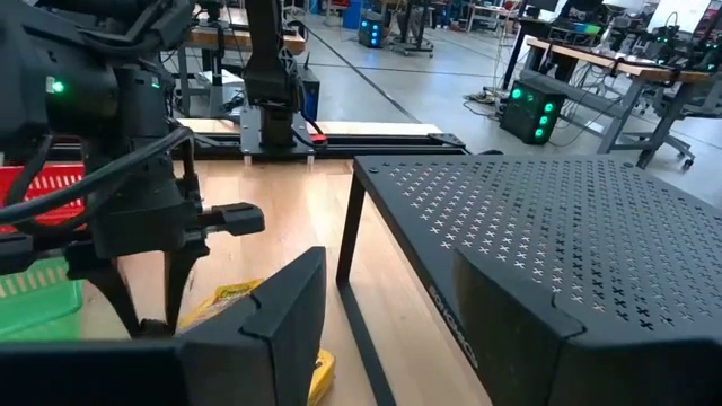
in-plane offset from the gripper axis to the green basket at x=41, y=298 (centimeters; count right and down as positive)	-31, +15
